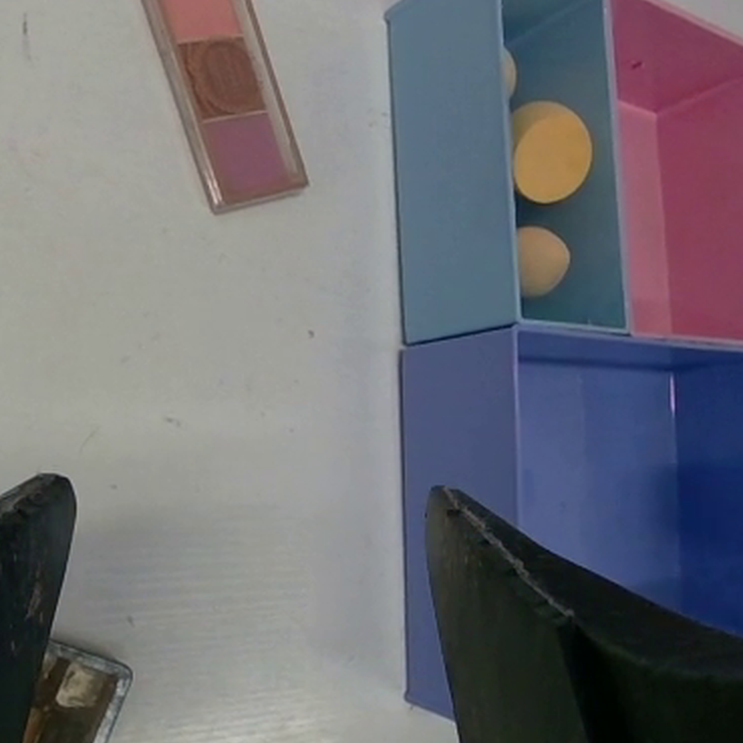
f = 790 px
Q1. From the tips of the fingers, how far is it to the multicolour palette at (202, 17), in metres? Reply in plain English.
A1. 0.249 m from the fingertips.

